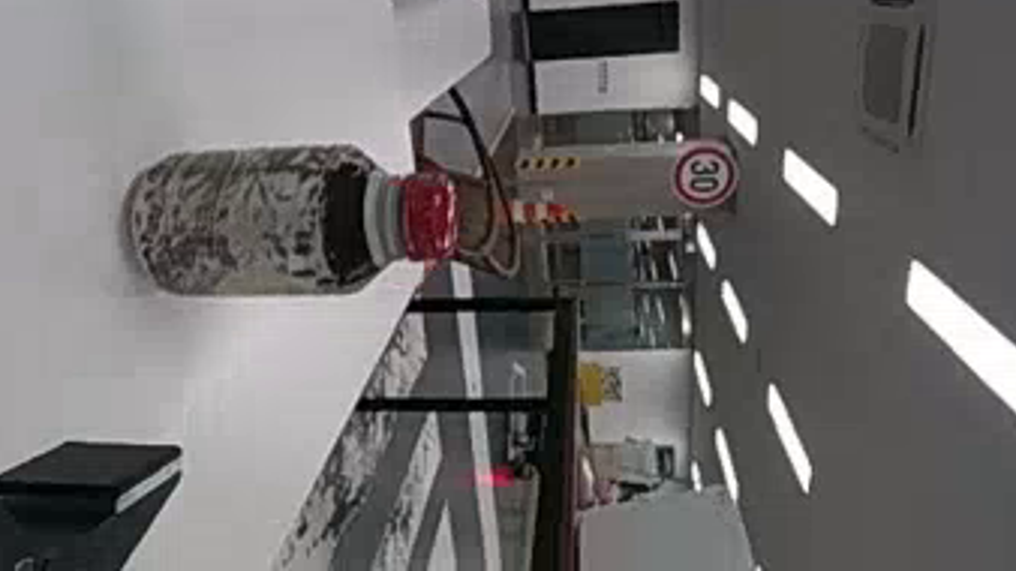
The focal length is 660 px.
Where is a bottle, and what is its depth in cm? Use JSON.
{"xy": [269, 220], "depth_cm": 25.8}
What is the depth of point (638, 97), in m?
9.116
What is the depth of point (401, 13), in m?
1.100
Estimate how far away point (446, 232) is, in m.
0.275
